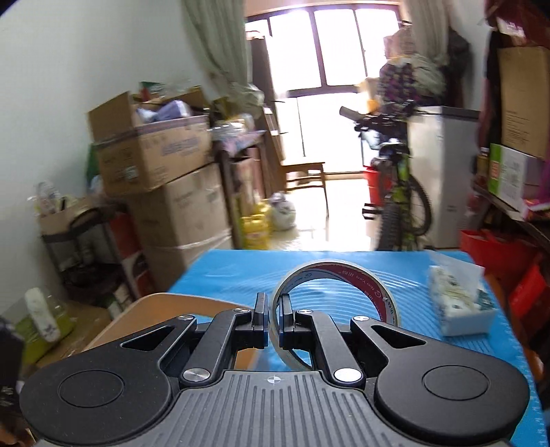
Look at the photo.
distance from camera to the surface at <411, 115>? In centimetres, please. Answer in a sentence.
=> It's roughly 112.6 cm from the lens.
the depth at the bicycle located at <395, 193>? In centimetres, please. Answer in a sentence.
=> That's 90.8 cm.
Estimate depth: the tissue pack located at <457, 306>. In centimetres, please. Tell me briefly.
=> Maybe 29.6 cm.
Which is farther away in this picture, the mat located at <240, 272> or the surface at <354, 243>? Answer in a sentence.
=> I think the surface at <354, 243>.
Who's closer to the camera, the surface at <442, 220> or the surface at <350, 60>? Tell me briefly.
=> The surface at <442, 220>, by the look of it.
